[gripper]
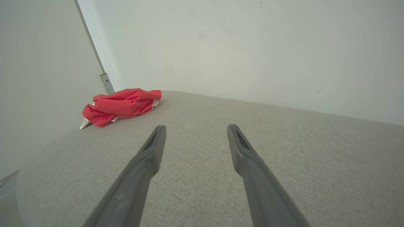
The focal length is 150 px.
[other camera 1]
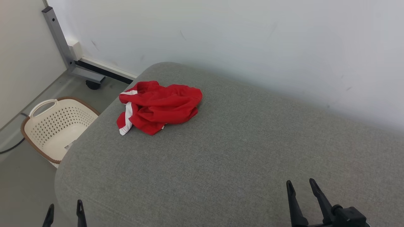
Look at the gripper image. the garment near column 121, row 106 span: 207mm
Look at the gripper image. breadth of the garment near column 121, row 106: 71mm
